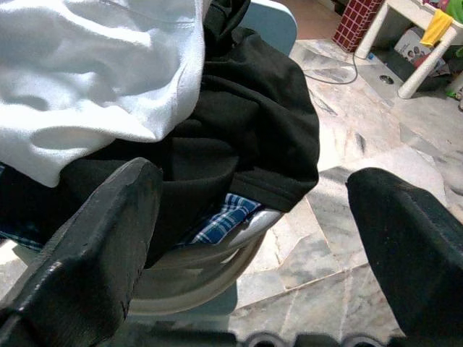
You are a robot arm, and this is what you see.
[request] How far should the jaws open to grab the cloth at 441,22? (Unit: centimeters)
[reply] Close to 7.8 centimeters.
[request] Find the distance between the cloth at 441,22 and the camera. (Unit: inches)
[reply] It's 50.6 inches away.
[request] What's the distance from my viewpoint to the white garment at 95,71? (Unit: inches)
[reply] It's roughly 6.5 inches from the lens.
